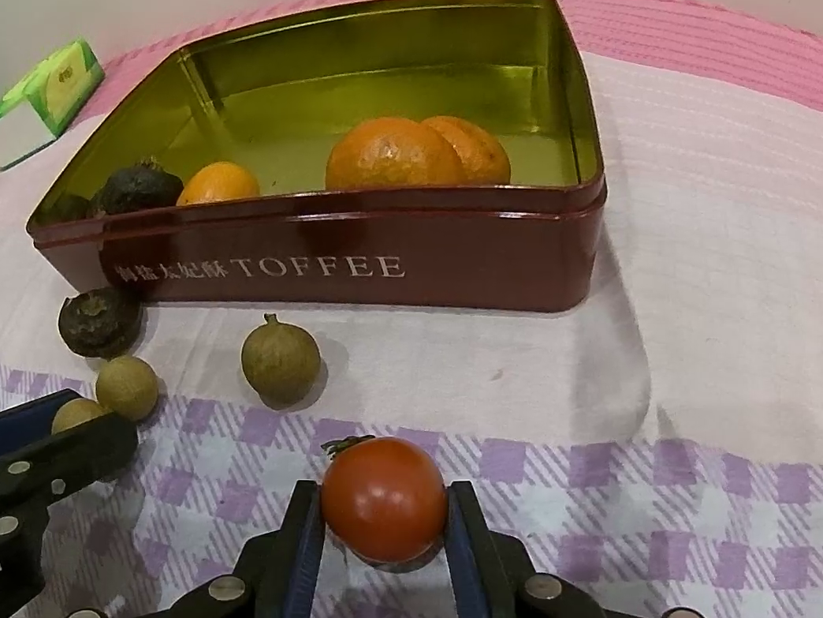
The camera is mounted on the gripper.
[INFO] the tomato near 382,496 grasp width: 0.030 metres
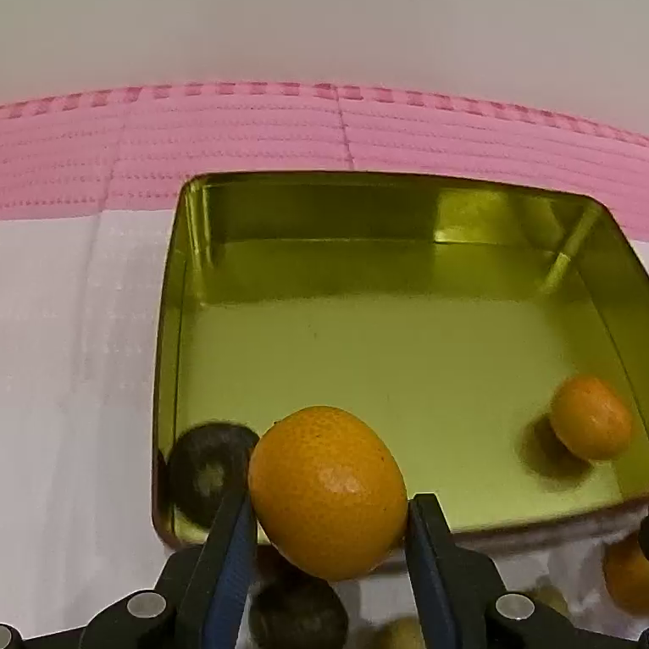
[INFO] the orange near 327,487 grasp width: 0.038 metres
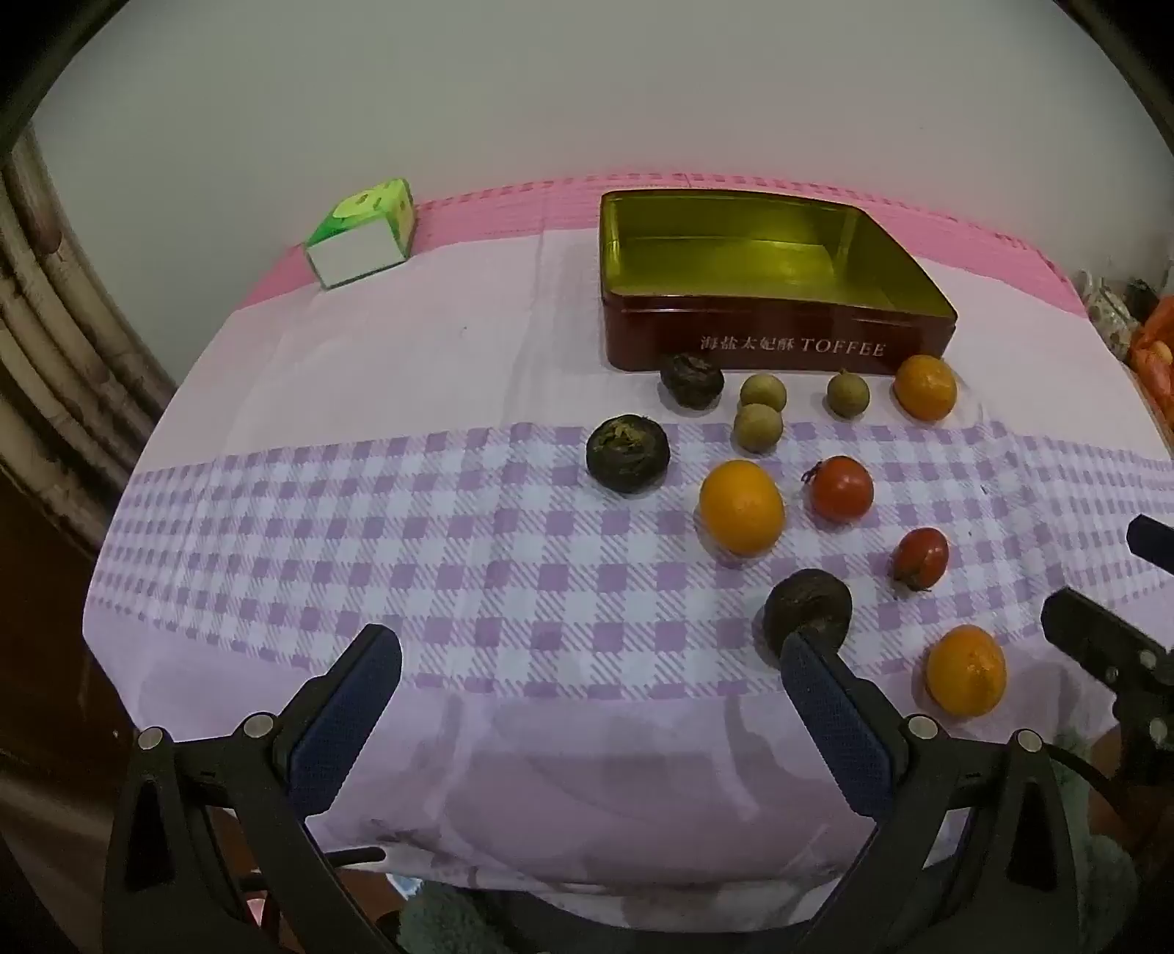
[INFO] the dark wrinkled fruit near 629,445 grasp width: 0.038 metres
